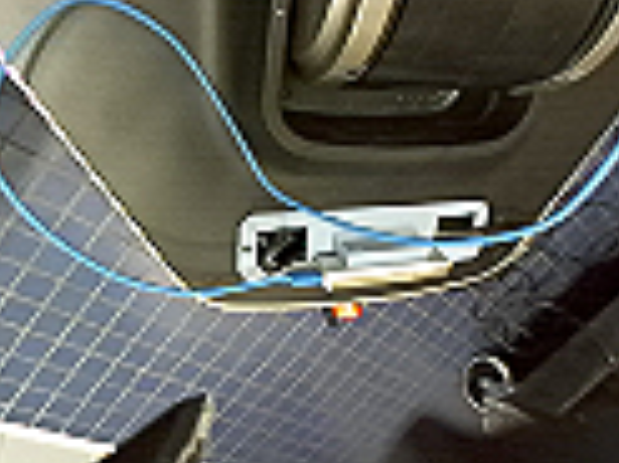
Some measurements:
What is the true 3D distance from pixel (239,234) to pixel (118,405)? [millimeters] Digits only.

645

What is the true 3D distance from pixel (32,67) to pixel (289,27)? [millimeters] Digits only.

151

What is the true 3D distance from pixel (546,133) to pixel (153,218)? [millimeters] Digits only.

335

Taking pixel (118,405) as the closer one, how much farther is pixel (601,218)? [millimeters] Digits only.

258

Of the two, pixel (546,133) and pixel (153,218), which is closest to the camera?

pixel (153,218)

